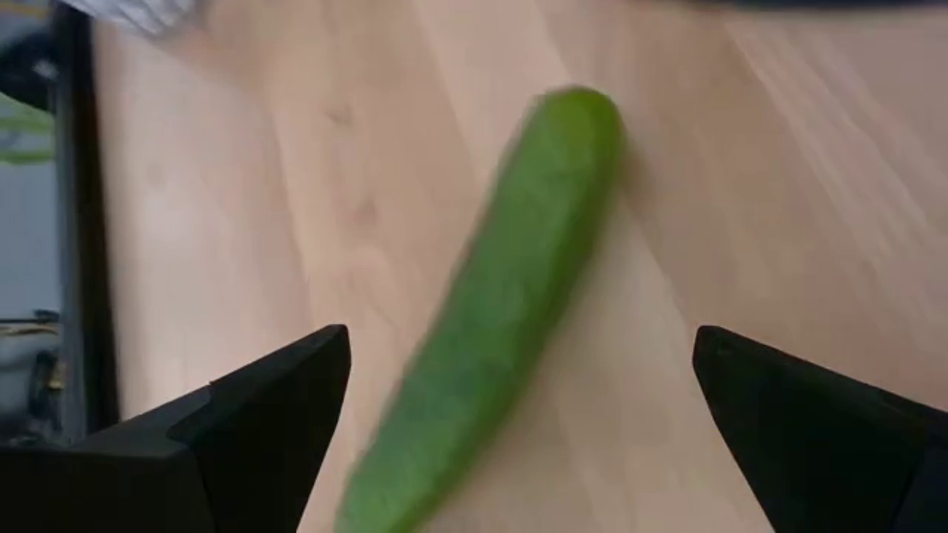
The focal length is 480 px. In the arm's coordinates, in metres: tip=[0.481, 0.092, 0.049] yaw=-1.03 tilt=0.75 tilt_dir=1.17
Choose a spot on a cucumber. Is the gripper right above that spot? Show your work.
Cucumber: pixel (489, 317)
Spot straight below the gripper: (588, 363)
Gap right in the picture ≈ -0.017 m
Gap up in the picture ≈ 0.011 m
Picture right, in the arm's axes = (cos(yaw), sin(yaw)) = (cos(-1.03), sin(-1.03)) = (0.515, -0.857)
Picture up, in the arm's axes = (-sin(yaw), cos(yaw)) = (0.857, 0.515)
Move = gap right * picture right + gap up * picture up = -0.017 * (0.515, -0.857) + 0.011 * (0.857, 0.515) = (0.001, 0.020) m
Target = tip + move = (0.481, 0.092) + (0.001, 0.020) = (0.482, 0.112) m
Length of the move = sqrt(0.001^2 + 0.020^2) = 0.02002 m
Lined up (within 0.02 m)? 0.02002 >= 0.02, so no
